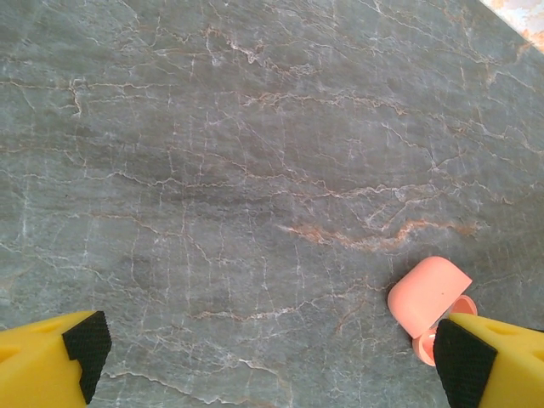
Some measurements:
Depth of the point at (201, 364) from the viewer? I need it in centimeters. Round it. Reply in plain English.
Roughly 17 cm from the viewpoint.
Depth of the point at (422, 106) from the viewer? I need it in centimeters. Round it. Reply in plain English.
Roughly 28 cm from the viewpoint.
Depth of the point at (87, 82) from the viewer? I need it in centimeters. Round it. Reply in plain English.
Roughly 18 cm from the viewpoint.
Depth of the point at (30, 218) from the viewer? I need it in centimeters. Round it. Reply in plain English.
Roughly 16 cm from the viewpoint.
Depth of the point at (505, 195) from the viewer? I need it in centimeters. Round it. Reply in plain English.
Roughly 29 cm from the viewpoint.
Depth of the point at (441, 158) from the viewer? I need it in centimeters. Round it. Reply in plain English.
Roughly 27 cm from the viewpoint.
